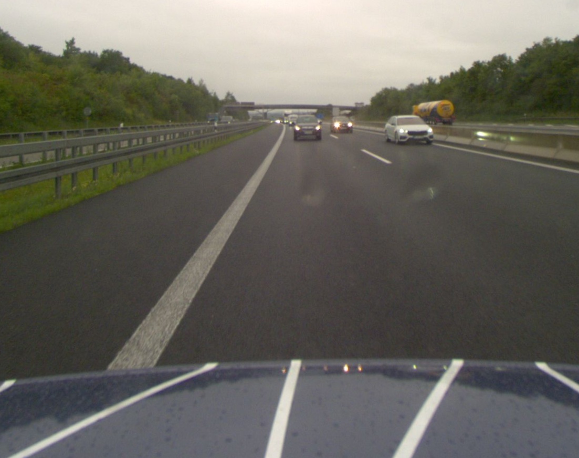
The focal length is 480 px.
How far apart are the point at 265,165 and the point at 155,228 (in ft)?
29.0

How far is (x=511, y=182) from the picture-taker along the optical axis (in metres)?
11.0

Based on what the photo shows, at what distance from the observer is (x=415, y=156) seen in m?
17.9

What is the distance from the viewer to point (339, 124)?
42.2 metres

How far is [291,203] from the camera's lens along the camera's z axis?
9374mm

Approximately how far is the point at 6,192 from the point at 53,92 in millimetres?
42435

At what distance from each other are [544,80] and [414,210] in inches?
2843

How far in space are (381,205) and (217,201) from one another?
130 inches

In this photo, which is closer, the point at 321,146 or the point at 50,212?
the point at 50,212

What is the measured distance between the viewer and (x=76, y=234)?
24.4ft

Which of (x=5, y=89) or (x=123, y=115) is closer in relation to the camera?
(x=5, y=89)

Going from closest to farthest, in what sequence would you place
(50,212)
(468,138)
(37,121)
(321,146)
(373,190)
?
(50,212)
(373,190)
(468,138)
(321,146)
(37,121)

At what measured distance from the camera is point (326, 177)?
42.7 feet

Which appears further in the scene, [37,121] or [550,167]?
[37,121]

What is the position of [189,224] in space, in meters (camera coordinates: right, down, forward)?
(-1.59, -0.11, 7.78)

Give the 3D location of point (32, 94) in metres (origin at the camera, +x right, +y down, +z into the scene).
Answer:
(-21.38, -11.07, 38.47)

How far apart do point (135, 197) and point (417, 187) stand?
20.4 ft

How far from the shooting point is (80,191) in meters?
11.8

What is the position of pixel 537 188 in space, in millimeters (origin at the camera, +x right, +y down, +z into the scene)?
(5303, -897, 10207)

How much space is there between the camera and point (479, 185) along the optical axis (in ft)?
35.3

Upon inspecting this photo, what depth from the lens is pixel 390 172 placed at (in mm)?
13651

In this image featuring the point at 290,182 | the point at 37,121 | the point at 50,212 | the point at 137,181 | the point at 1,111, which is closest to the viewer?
the point at 50,212

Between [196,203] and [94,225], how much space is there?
2.19m
